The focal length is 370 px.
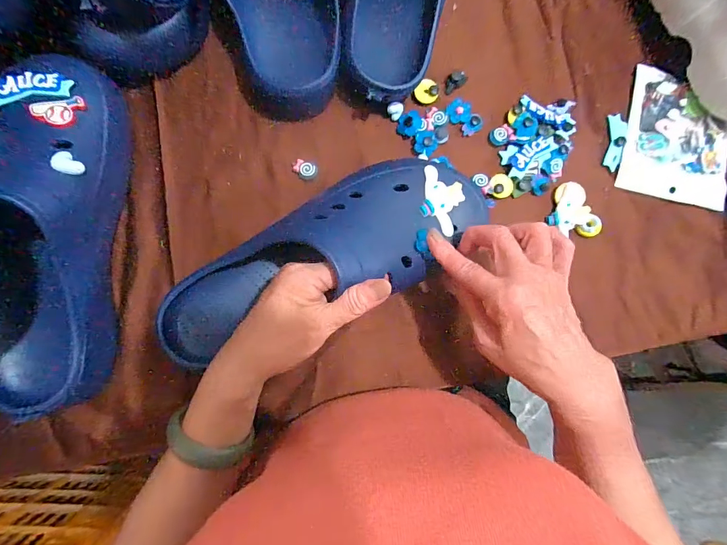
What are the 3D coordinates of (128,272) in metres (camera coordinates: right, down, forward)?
(-0.218, 0.000, 0.349)

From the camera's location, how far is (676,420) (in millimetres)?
1114

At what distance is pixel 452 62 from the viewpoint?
0.402 meters

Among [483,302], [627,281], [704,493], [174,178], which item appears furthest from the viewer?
[704,493]

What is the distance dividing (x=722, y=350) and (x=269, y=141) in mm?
973

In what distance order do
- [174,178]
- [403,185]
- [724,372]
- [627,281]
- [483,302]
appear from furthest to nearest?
[724,372]
[627,281]
[174,178]
[403,185]
[483,302]

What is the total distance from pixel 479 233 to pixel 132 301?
1.030 ft

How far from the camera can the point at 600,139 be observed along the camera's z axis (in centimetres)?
40.9

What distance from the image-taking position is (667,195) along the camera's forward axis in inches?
15.83

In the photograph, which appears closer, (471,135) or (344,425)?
(344,425)

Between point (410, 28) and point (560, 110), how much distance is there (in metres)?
0.180

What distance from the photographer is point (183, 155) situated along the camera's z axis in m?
0.363

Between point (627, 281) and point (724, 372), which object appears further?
point (724, 372)

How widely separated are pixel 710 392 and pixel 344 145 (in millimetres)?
1333

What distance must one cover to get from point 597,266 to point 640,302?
57 mm

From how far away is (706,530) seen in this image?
109.0 centimetres

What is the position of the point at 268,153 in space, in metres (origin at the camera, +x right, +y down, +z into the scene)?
(-0.094, -0.119, 0.372)

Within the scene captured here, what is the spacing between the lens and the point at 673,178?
0.402 meters

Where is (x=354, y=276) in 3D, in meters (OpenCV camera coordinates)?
(-0.006, 0.003, 0.266)

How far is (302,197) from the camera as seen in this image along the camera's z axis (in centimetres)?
37.3

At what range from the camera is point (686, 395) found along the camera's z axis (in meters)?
1.100

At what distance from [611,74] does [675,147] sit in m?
0.108
